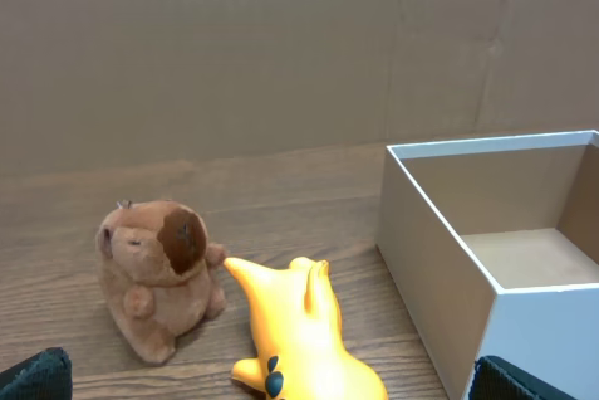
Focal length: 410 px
Q: If one person said the yellow toy near (325, 389) is left of the brown plush toy near (161, 257) and another said the brown plush toy near (161, 257) is left of the yellow toy near (325, 389), which claim would be wrong, the second claim or the first claim? Return JSON.
A: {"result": "the first claim"}
Q: If I stand where the camera is, which way do I move my hand to go from the yellow toy near (325, 389) to the brown plush toy near (161, 257), left or right? Return JSON.
A: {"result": "left"}
Q: Viewed upside down, would the yellow toy near (325, 389) look higher in the photo than the brown plush toy near (161, 257)? Return JSON.
A: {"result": "yes"}
